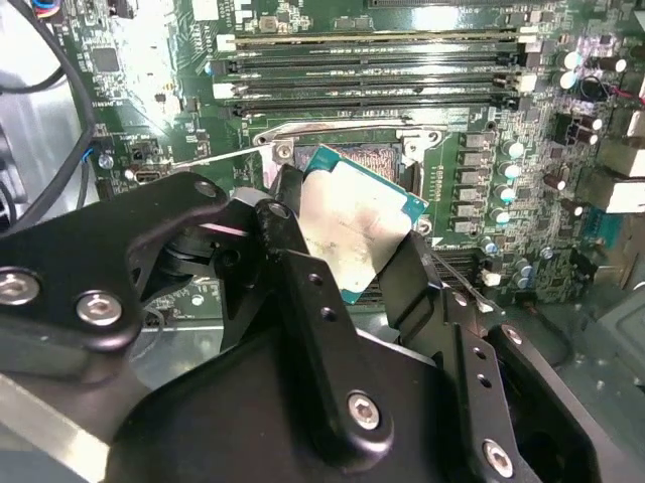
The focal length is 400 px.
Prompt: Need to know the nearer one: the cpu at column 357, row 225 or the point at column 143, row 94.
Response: The cpu at column 357, row 225.

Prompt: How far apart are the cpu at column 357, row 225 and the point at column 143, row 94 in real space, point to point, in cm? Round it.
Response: It comes to 14 centimeters.

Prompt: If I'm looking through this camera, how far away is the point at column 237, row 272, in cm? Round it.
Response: Approximately 11 centimeters.

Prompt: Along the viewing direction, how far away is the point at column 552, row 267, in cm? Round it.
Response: 27 centimeters, roughly.

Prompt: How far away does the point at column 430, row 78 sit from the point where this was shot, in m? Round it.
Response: It's 0.21 meters away.

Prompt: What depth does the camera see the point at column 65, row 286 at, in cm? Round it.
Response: It's 6 centimeters away.

